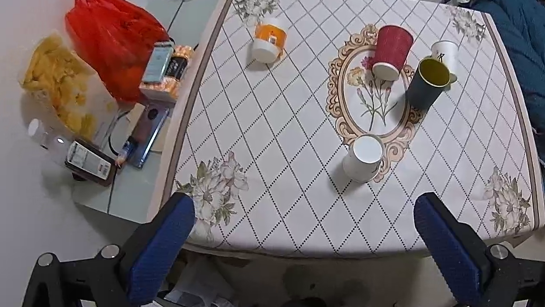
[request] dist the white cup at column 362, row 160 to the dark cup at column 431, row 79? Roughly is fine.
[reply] 24 centimeters
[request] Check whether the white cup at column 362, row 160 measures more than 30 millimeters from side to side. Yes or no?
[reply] Yes
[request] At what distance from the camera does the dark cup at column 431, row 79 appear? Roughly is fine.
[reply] 51 centimeters
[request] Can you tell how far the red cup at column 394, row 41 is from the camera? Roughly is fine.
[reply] 56 centimeters
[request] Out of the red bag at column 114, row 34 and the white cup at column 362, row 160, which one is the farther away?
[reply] The red bag
